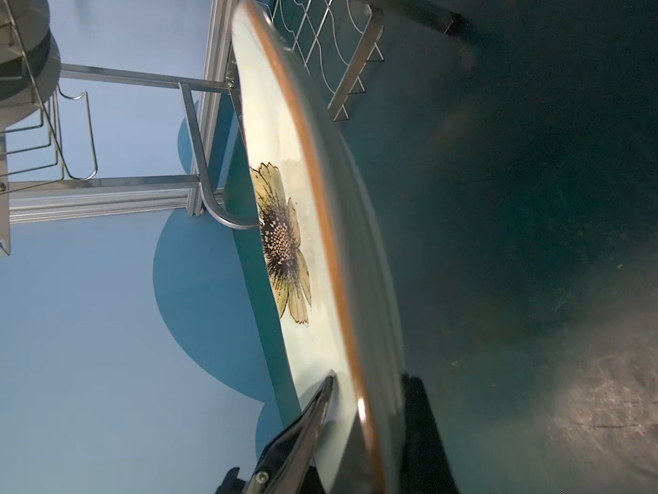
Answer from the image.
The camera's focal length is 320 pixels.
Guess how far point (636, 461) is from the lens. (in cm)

Roughly 17.9 cm from the viewpoint.

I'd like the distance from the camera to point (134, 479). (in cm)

Estimated at 72.1 cm.

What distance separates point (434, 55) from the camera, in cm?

Somewhere near 26.2 cm.

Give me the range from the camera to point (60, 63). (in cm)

30.0 cm or so.

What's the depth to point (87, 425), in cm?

Around 72.8 cm.

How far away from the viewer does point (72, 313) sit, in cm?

About 79.0 cm.

